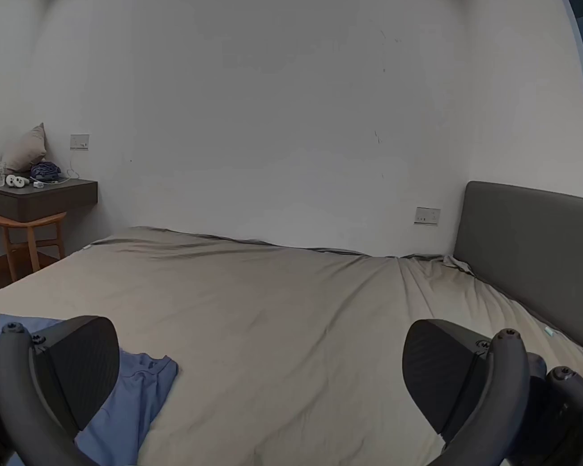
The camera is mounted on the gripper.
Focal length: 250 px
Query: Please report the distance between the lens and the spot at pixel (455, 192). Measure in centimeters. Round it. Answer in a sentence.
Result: The spot at pixel (455, 192) lies at roughly 135 cm from the camera.
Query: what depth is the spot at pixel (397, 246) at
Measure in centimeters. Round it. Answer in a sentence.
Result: Measured from the camera, the spot at pixel (397, 246) is 143 cm away.
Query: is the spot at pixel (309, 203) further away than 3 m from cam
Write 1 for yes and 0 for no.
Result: 0
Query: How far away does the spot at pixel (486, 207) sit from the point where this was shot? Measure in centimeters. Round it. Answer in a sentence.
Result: The spot at pixel (486, 207) sits 114 cm from the camera.
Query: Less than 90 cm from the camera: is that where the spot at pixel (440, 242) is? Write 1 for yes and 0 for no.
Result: 0
